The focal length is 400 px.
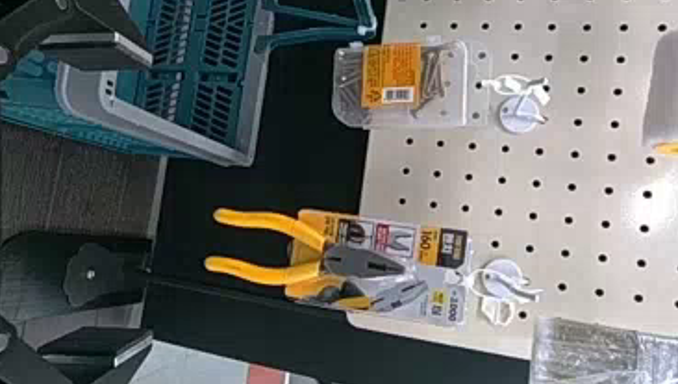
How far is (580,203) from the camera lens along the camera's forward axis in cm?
33.4

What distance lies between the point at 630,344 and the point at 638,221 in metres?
0.125

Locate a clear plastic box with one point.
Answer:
(454, 80)

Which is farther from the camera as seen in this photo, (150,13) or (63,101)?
(150,13)

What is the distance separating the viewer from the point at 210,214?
0.449 m

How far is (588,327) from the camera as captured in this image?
248mm

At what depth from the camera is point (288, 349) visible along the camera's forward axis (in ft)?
1.353

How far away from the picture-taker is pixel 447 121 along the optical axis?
1.167 feet

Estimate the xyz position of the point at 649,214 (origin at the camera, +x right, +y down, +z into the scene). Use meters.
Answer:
(0.250, 0.018, 0.322)

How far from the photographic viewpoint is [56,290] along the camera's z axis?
0.353 meters

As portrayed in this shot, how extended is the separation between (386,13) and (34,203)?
360 millimetres

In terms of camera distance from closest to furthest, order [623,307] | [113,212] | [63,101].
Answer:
[63,101] → [623,307] → [113,212]

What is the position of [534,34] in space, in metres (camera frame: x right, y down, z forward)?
(0.174, -0.141, 0.359)

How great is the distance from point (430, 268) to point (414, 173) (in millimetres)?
113

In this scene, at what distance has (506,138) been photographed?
1.156 feet

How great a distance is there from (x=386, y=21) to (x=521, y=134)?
0.170 m

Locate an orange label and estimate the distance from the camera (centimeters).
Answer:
(391, 76), 37.4 centimeters

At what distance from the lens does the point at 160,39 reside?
0.416 meters

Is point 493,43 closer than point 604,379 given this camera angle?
No
